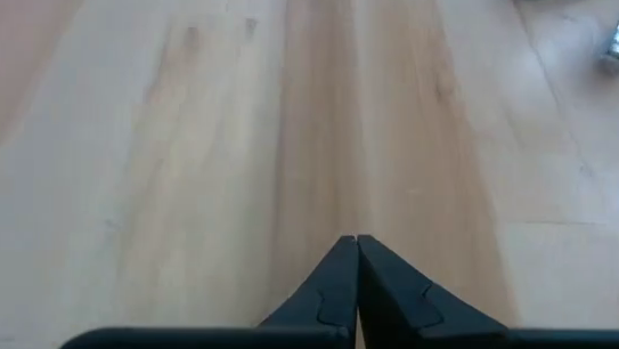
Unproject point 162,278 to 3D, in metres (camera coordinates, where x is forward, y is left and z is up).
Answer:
(0.113, 0.044, -0.032)

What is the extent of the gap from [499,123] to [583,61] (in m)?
0.07

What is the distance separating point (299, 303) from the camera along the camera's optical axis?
0.07 meters

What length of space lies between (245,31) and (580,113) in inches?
6.15

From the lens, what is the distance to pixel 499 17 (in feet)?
0.63

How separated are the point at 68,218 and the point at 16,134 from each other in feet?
0.14

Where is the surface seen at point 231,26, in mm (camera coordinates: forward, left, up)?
(176, 36, 69)

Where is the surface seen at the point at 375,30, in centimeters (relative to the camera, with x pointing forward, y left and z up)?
(18.1, -3.3, 7.0)

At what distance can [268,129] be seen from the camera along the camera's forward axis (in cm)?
14.5

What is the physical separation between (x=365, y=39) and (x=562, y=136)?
0.319ft

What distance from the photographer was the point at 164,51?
166mm

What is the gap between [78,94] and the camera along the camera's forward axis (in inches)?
5.92

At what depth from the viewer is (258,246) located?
119 millimetres

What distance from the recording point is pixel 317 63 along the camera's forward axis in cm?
16.6

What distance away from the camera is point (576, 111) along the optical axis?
158 mm

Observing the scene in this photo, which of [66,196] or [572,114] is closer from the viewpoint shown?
[66,196]

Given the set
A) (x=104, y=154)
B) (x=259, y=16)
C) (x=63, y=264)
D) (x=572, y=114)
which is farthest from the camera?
(x=259, y=16)

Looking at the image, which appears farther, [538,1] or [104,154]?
[538,1]

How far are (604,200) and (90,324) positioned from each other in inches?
7.07

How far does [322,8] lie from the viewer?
7.39 inches

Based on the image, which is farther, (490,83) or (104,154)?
(490,83)

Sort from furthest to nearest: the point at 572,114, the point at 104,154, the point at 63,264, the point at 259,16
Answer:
the point at 259,16
the point at 572,114
the point at 104,154
the point at 63,264

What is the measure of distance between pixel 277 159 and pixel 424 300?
0.277 feet
